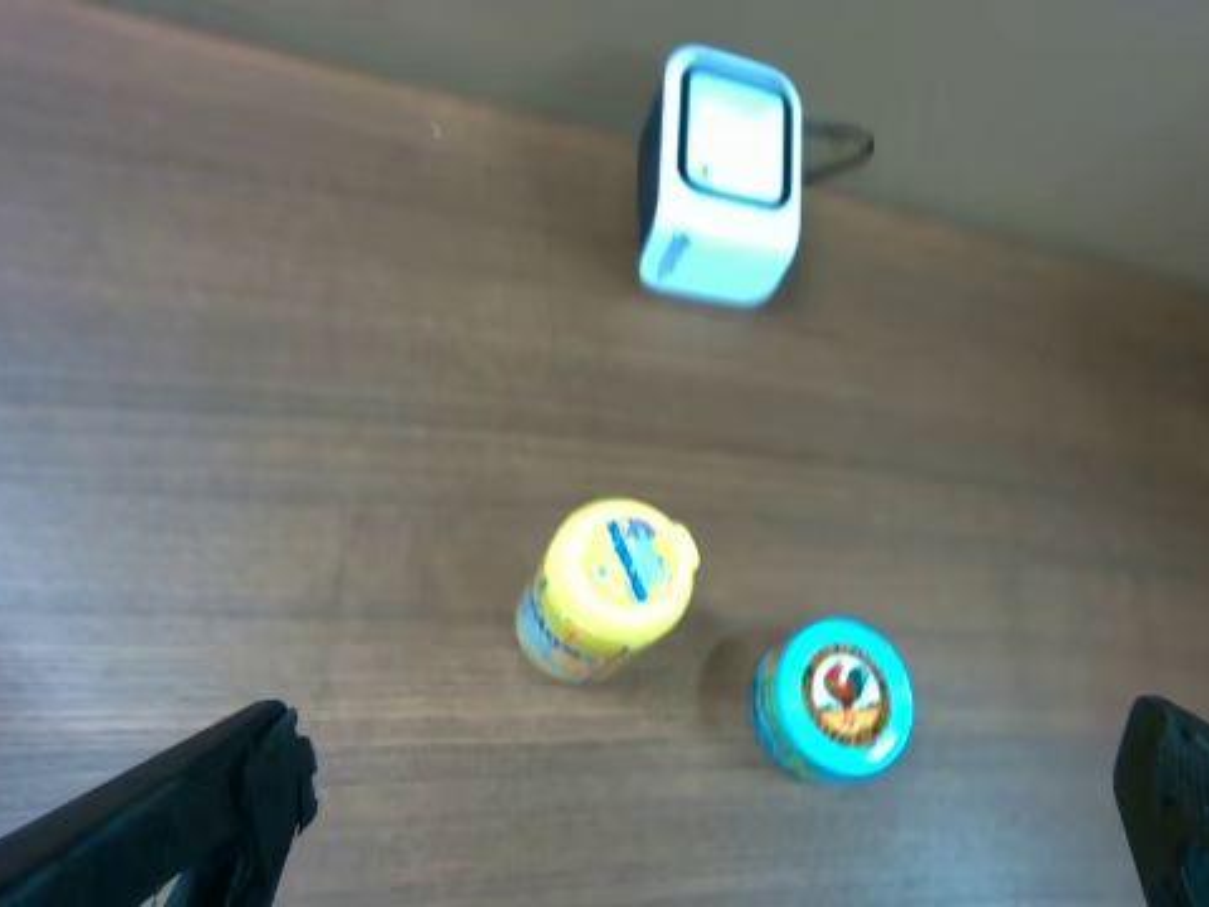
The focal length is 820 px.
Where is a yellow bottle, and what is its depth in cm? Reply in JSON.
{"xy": [608, 590], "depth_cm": 30.1}
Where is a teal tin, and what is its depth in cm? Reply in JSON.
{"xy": [832, 691], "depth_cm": 38.2}
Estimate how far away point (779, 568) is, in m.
0.441
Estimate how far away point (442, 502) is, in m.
0.387
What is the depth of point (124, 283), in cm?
37.6
